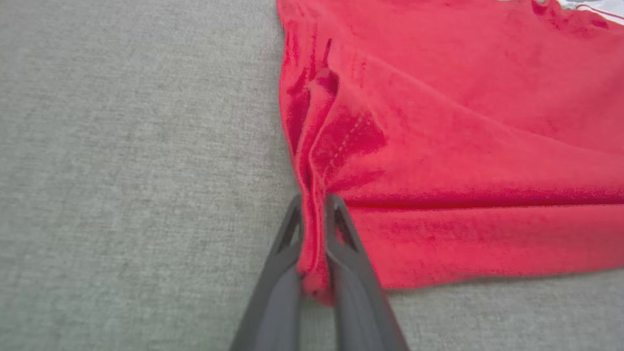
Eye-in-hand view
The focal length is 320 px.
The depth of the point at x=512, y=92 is 17.7 centimeters.
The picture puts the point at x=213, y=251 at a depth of 10.4 centimeters.
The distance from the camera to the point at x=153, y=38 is 16.7 centimeters.
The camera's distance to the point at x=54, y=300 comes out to 9.1 centimeters.
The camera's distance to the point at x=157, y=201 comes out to 11.2 centimeters.
